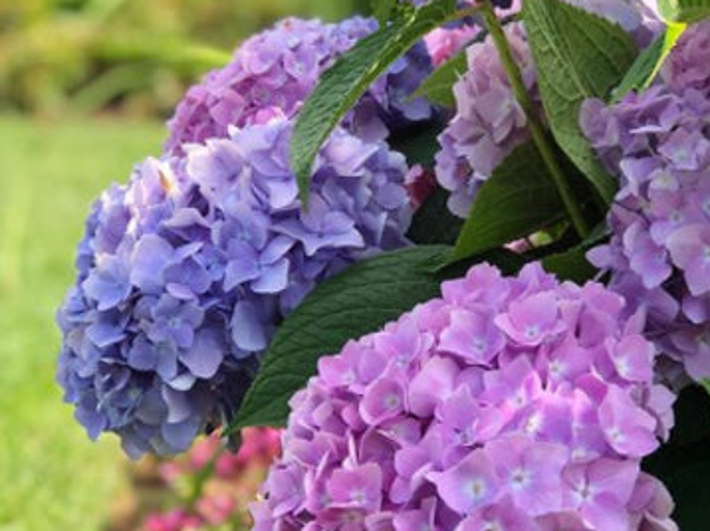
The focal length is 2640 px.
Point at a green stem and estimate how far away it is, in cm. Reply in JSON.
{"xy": [506, 62], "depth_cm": 113.7}
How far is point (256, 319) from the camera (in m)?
1.18
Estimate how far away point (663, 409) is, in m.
1.04
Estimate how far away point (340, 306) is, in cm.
116.0
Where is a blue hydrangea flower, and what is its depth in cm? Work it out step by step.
Position in the image: (213, 272)
Edge pixels: (74, 403), (359, 137)
Size in pixels = sqrt((359 - 74)**2 + (403 - 137)**2) = 390 px
Real size ~ 17.4 cm
Depth = focal length * real size / size in pixels = 2640 * 17.4 / 390 = 117.8 cm
